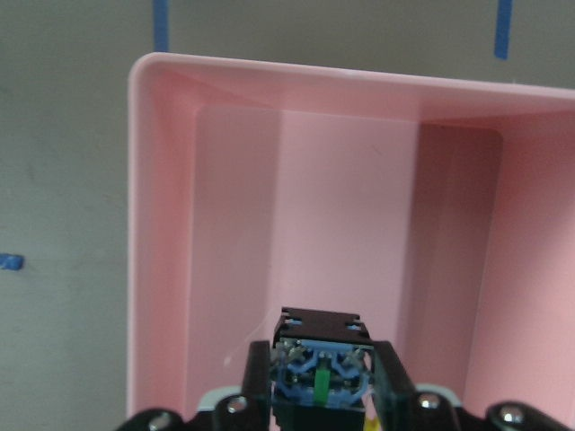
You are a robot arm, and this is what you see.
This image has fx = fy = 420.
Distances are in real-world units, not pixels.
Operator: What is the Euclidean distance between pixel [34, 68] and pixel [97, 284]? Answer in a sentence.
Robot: Pixel [34, 68] and pixel [97, 284] sit about 154 mm from each other.
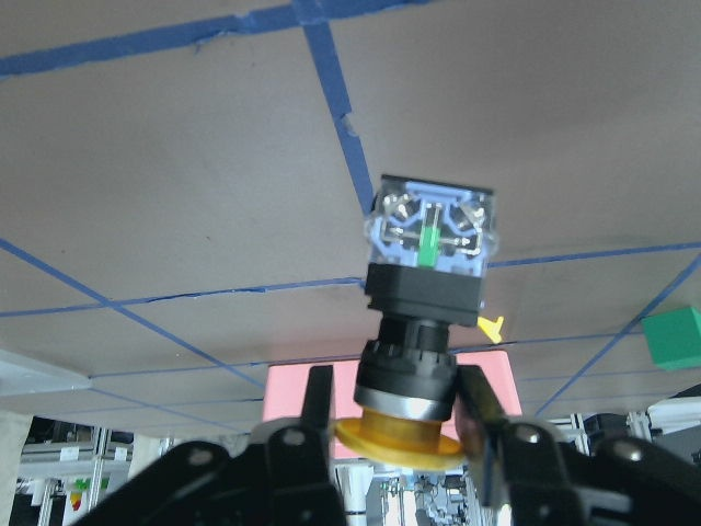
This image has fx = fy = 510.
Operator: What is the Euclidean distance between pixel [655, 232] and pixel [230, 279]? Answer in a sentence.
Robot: Pixel [655, 232] and pixel [230, 279] sit about 304 mm from each other.
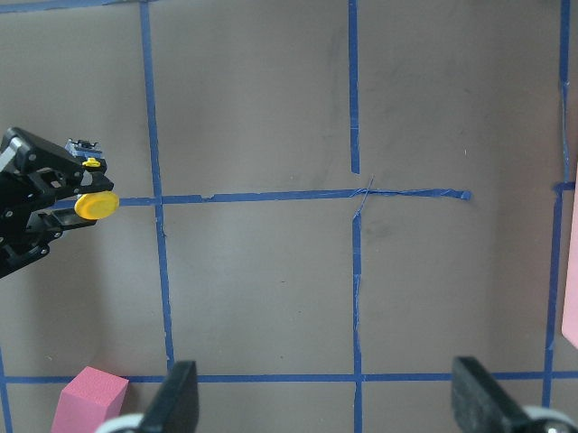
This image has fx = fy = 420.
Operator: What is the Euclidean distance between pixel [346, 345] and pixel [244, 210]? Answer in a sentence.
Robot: Pixel [346, 345] and pixel [244, 210] sit about 213 mm from each other.
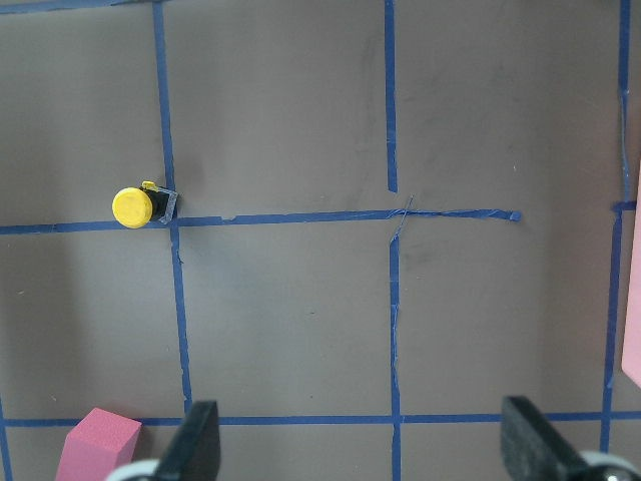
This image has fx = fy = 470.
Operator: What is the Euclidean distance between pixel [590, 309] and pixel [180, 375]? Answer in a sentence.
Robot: Pixel [590, 309] and pixel [180, 375] sit about 467 mm from each other.
